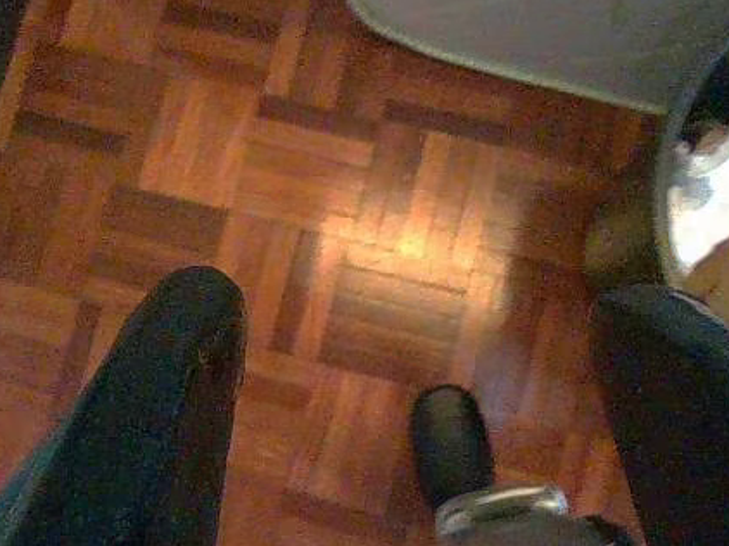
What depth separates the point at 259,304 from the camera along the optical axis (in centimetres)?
67.5

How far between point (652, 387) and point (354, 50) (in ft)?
2.11

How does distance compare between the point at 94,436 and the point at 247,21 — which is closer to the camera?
the point at 94,436

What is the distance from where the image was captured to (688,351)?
0.08m

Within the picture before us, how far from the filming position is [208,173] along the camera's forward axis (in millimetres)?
688

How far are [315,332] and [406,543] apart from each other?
21.1 cm

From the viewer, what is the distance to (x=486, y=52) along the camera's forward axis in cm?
64.4

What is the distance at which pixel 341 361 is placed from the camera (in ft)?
2.18

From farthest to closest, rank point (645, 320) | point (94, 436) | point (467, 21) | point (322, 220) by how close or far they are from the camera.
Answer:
point (322, 220) > point (467, 21) > point (645, 320) > point (94, 436)

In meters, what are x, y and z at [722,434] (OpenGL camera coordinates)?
(0.036, -0.016, -0.070)

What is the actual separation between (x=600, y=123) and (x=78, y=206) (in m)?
0.51

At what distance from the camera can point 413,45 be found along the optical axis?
662 mm

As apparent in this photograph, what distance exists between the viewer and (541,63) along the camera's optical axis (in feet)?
2.08

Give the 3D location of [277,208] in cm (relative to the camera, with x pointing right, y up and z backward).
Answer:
(-8.4, 6.2, -68.0)

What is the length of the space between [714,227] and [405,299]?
11.03 inches

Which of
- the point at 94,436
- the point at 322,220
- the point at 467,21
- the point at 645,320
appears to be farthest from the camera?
the point at 322,220

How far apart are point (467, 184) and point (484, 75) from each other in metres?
0.11

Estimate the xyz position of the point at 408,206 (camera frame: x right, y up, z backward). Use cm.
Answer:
(4.2, 6.3, -67.4)

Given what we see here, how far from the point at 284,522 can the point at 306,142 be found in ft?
1.18

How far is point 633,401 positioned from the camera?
9.2 centimetres

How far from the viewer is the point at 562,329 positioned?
653 millimetres

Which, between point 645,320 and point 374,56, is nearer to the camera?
point 645,320
